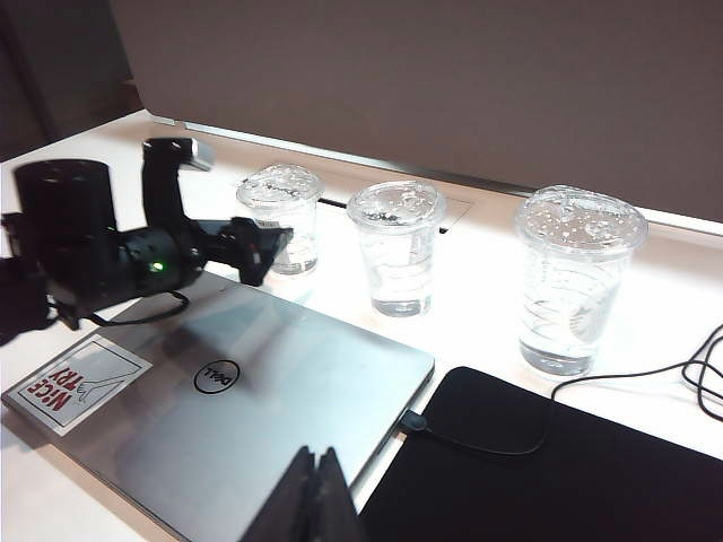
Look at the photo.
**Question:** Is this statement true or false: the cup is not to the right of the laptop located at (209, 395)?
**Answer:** False

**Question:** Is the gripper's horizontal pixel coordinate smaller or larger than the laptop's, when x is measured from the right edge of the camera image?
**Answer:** Smaller

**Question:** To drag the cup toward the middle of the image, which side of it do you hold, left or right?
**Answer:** Left

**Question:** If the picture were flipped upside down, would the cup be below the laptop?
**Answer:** Yes

